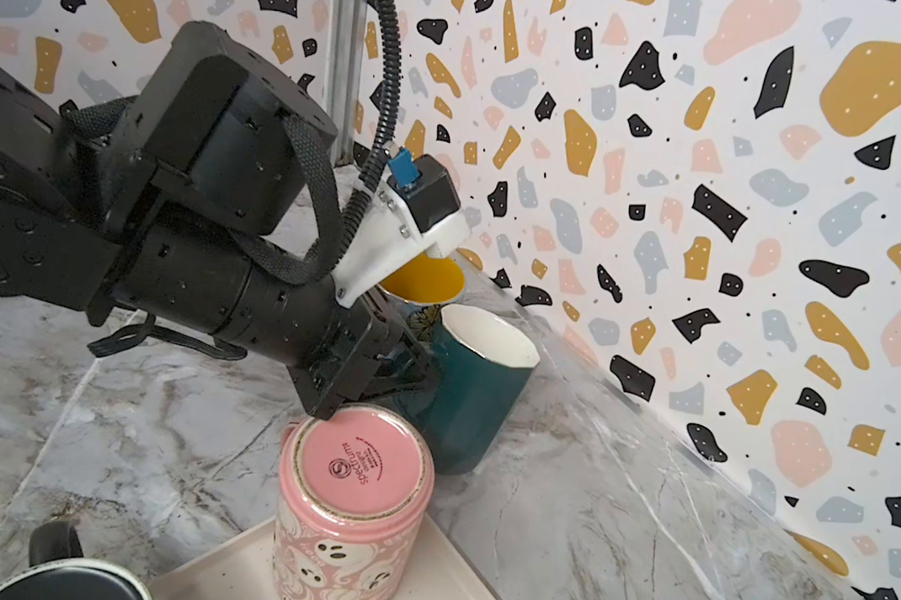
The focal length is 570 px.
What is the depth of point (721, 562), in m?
0.492
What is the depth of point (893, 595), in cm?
51.7
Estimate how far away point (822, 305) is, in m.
0.486
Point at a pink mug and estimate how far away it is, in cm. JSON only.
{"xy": [356, 459], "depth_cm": 32.3}
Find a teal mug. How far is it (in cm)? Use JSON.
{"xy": [479, 393], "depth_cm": 41.3}
